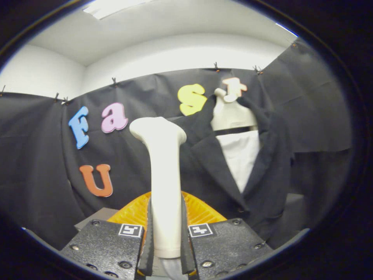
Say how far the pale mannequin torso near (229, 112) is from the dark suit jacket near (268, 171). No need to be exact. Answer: 19cm.
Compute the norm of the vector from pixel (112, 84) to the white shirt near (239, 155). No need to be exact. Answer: 93cm.
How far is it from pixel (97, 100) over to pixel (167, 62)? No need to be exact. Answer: 65cm.
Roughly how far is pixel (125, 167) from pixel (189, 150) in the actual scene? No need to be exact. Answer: 59cm.
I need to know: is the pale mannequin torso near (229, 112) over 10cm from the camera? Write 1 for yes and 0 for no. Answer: 1
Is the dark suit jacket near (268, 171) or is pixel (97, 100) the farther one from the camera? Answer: Pixel (97, 100).
